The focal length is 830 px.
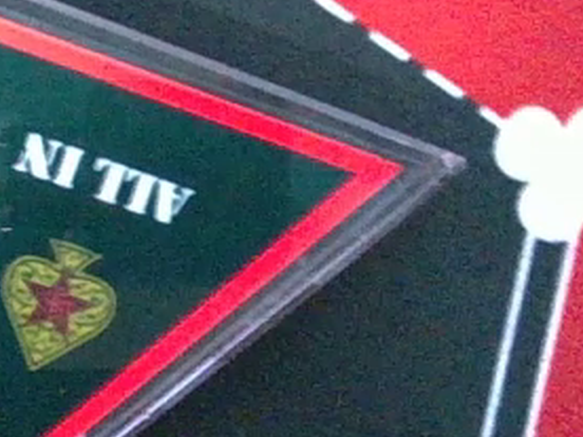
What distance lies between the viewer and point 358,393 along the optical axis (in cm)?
9.8

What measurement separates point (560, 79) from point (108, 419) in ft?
0.212

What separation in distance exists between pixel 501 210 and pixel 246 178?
0.030 m

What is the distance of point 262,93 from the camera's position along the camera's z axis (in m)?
0.093

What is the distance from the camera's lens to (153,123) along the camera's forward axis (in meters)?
0.090

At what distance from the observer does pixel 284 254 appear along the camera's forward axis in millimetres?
93

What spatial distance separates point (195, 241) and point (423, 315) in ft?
0.093

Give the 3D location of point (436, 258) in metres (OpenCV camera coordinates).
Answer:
(0.016, 0.005, 0.099)

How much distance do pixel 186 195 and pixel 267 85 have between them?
0.015 meters

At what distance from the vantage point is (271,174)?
3.63 inches

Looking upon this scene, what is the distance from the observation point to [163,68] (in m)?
0.090

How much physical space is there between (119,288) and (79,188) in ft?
0.039

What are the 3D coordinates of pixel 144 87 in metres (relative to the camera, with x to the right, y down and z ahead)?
(-0.016, -0.014, 0.090)

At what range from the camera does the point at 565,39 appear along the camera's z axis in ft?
0.331

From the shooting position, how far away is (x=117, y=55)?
8.9cm

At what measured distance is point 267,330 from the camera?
9.3cm

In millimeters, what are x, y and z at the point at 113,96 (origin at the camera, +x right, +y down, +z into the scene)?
(-20, -13, 89)
